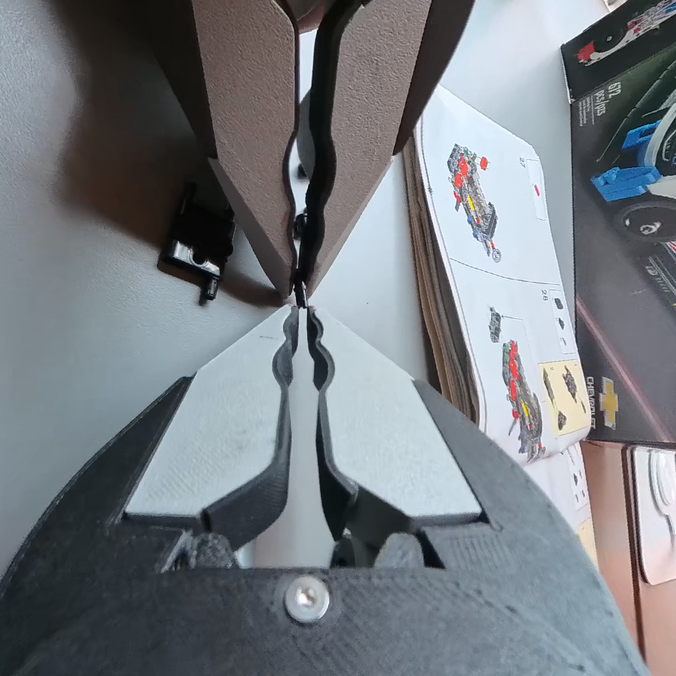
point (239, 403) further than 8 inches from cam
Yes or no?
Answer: No.
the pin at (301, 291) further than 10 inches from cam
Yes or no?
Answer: No.
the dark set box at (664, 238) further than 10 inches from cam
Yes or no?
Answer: Yes.
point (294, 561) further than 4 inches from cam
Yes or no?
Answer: Yes.
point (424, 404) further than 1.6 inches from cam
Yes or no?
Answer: Yes.
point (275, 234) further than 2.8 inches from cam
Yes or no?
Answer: Yes.
